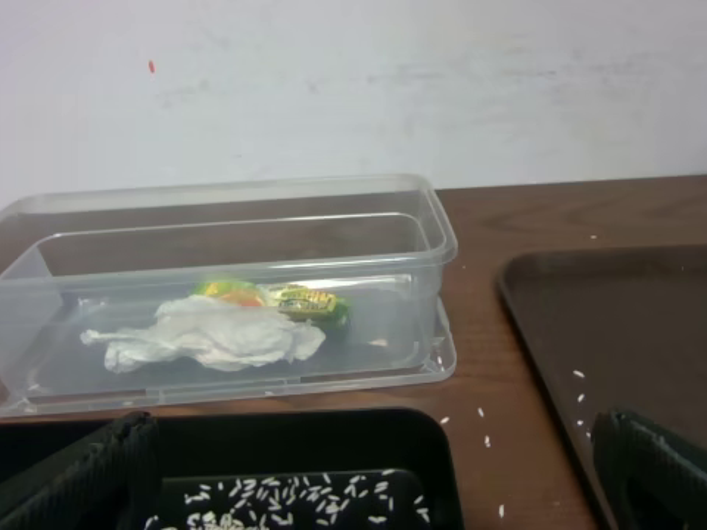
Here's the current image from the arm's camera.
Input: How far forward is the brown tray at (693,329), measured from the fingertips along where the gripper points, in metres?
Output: 0.235 metres
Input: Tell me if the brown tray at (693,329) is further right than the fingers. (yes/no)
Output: Yes
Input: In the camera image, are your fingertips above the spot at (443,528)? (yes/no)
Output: Yes
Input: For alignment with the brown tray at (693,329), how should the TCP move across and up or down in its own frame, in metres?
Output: Right: 0.244 metres, down: 0.131 metres
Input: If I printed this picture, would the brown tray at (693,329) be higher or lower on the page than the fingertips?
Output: Higher
